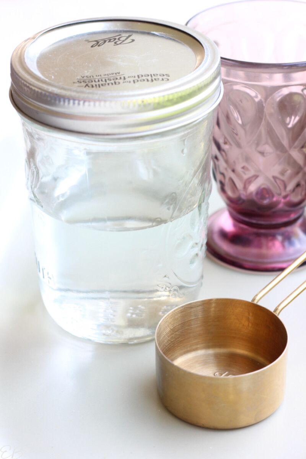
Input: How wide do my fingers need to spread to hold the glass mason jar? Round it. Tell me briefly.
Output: Looks like 8 cm.
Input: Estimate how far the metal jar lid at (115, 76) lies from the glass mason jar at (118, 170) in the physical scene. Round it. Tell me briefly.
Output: About 5 cm, straight-line.
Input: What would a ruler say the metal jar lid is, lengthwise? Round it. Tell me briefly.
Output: I'd say 9 cm.
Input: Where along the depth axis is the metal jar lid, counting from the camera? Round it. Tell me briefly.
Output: I'd say 38 cm.
